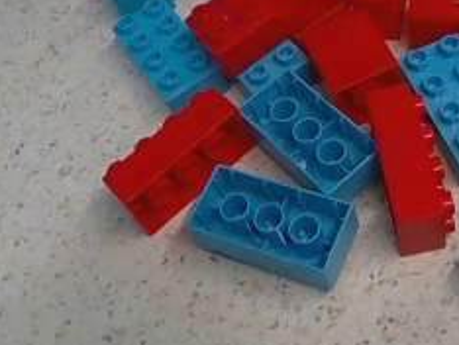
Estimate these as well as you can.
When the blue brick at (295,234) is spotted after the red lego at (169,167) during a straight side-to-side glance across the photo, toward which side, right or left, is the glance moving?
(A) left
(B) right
B
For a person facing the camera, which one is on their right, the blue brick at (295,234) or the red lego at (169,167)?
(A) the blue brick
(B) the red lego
B
